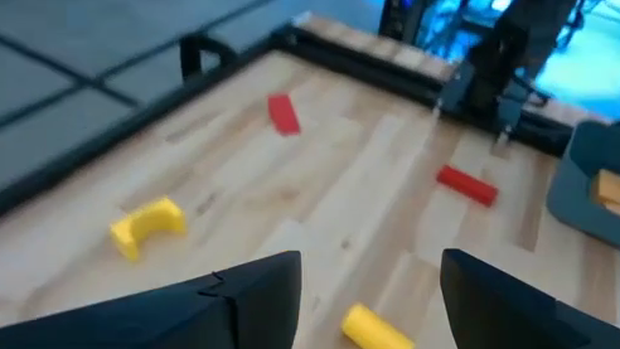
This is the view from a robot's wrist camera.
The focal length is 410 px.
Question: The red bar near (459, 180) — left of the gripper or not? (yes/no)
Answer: No.

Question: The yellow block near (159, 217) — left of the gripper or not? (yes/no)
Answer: Yes.

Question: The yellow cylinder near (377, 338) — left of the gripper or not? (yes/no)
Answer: No.

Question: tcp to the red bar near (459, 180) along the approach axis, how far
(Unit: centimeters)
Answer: 40.5 cm.

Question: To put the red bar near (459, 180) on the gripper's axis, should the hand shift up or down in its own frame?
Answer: Down.

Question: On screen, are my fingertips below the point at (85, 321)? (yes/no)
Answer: No.

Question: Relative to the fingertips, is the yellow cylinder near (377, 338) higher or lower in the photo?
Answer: Lower.

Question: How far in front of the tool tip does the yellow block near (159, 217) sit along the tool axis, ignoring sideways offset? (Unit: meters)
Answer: 0.277 m.

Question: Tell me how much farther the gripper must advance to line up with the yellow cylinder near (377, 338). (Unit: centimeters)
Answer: 18.4 cm.

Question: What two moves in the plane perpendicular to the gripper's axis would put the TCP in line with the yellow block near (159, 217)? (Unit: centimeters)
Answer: 18.4 cm to the left, 10.1 cm down.

